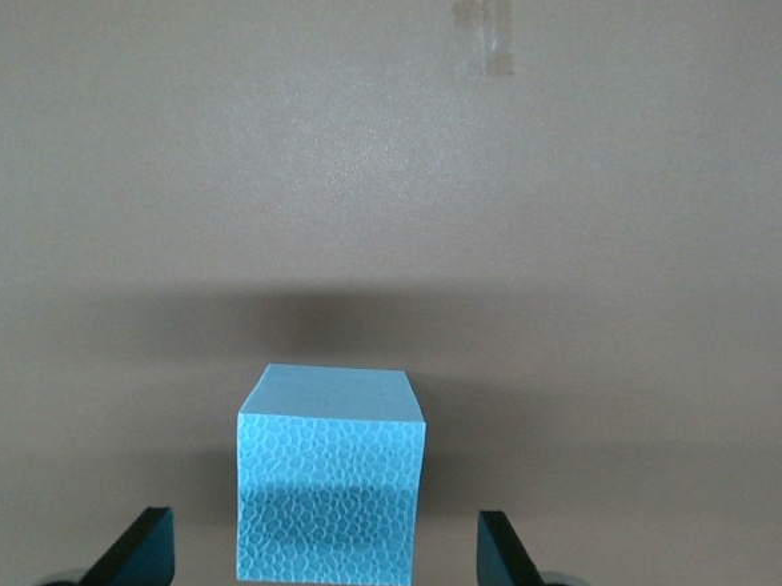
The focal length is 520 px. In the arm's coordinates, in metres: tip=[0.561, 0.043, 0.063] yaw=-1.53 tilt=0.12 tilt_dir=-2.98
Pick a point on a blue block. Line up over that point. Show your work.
Blue block: pixel (331, 438)
Spot straight below the gripper: (327, 518)
Error right in the picture ≈ 0.001 m
Error up in the picture ≈ 0.026 m
Picture right, in the arm's axes = (cos(yaw), sin(yaw)) = (cos(-1.53), sin(-1.53)) = (0.041, -0.999)
Picture up, in the arm's axes = (-sin(yaw), cos(yaw)) = (0.999, 0.041)
Move = error right × picture right + error up × picture up = 0.001 × (0.041, -0.999) + 0.026 × (0.999, 0.041) = (0.026, 0.000) m
Goal = tip + move = (0.561, 0.043) + (0.026, 0.000) = (0.587, 0.043) m
Distance to move = √(0.026² + 0.000²) = 0.026 m
Lined up already (within 0.02 m)? 0.026 ≥ 0.02, so no
